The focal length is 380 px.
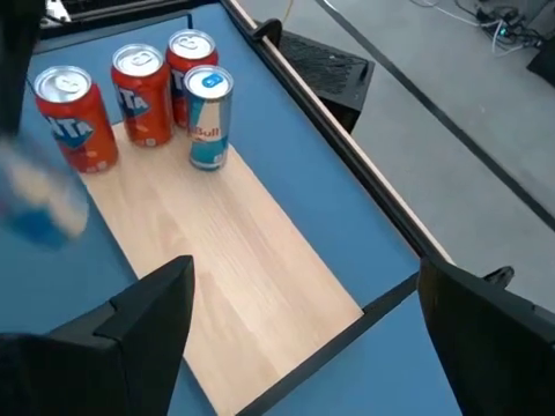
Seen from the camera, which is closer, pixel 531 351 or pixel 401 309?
pixel 531 351

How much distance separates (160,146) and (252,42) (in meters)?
0.331

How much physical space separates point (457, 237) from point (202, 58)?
1.504 m

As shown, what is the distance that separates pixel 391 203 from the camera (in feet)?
1.863

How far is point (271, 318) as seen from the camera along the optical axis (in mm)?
422

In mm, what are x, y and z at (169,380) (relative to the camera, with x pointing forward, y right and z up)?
(87, -25, -40)

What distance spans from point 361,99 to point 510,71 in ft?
5.944

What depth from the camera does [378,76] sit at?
2101mm

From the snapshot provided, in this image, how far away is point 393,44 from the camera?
7.494ft

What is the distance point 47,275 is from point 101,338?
0.462 meters

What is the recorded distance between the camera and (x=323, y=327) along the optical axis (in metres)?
0.427

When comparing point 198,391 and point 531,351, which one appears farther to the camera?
point 198,391

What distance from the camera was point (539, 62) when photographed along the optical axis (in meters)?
2.340

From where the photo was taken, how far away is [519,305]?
7.4cm

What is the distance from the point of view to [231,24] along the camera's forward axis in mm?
747

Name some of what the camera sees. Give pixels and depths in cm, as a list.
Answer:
- shelf board (248, 288): 43.6 cm

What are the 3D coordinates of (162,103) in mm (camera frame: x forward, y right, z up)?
(459, -141, 129)

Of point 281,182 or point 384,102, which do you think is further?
point 384,102
